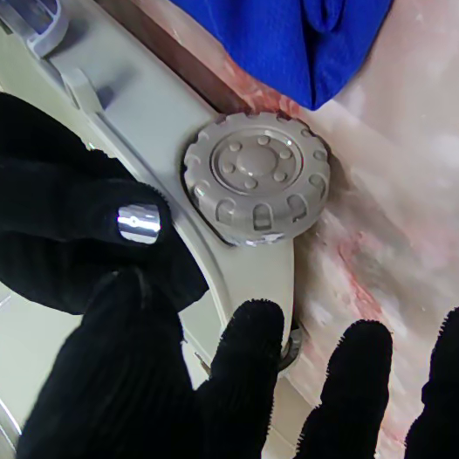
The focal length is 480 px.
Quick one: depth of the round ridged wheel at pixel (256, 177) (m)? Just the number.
0.179

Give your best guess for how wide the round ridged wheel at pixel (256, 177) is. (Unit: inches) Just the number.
2.2

